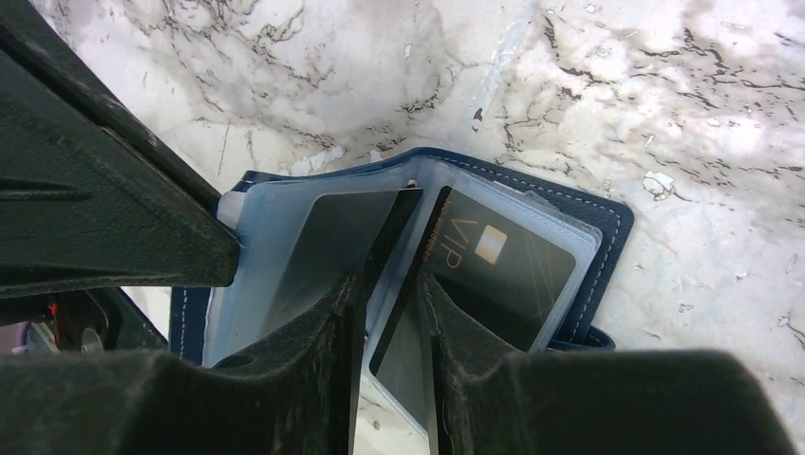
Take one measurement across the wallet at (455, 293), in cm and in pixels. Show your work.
True span ≈ 11.7 cm
Edges: (236, 233), (607, 335)
Span in the image = √((607 − 236)² + (335 − 233)²) = 385 px
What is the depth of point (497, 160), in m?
0.145
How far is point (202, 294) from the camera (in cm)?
11.6
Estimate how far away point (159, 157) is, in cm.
9.8
